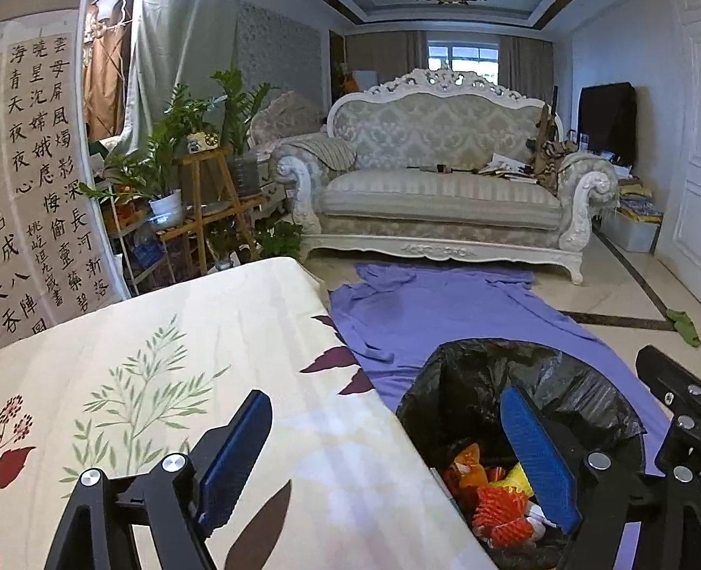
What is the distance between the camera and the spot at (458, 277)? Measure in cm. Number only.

162.9

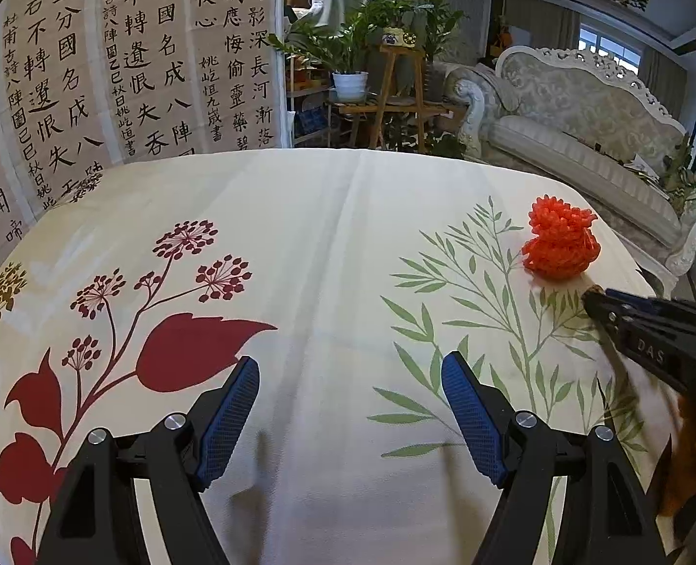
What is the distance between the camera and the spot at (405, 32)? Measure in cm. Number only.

93.8

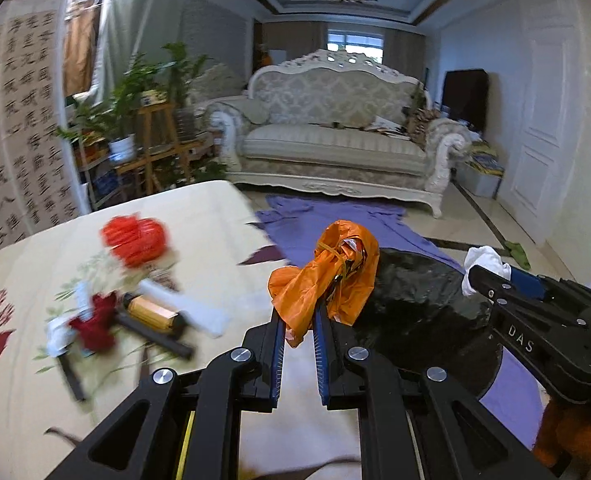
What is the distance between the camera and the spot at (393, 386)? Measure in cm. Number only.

6.0

